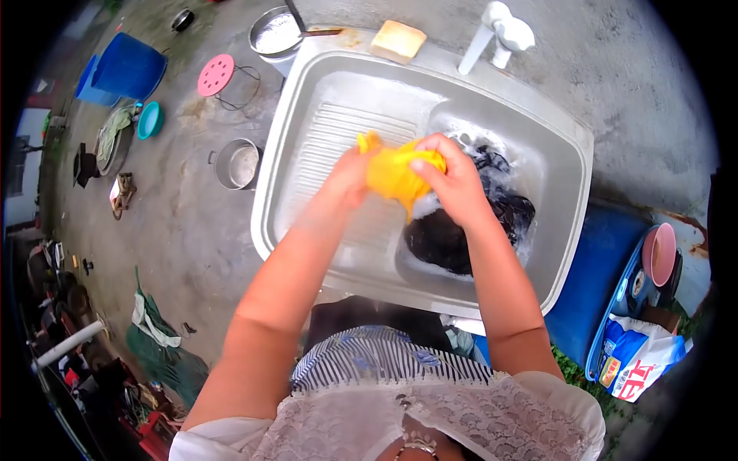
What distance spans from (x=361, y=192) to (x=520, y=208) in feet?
1.773

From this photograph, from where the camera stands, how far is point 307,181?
1.666ft

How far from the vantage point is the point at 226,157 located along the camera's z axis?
1.399 m

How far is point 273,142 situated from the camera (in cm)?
44.2

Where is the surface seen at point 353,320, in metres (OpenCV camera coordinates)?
(-0.038, 0.317, 0.768)

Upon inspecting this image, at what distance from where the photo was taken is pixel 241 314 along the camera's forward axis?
0.266 meters

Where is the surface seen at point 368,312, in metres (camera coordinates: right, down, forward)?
(0.011, 0.284, 0.759)

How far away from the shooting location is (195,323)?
1.542 m

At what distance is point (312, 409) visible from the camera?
0.180 metres

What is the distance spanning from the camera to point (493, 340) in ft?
1.009

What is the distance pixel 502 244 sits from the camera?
28.7cm

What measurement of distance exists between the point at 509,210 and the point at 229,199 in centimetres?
166.6

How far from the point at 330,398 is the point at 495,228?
294 millimetres

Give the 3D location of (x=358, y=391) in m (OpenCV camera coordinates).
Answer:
(-0.007, 0.179, 0.214)

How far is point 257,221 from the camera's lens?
46.7cm
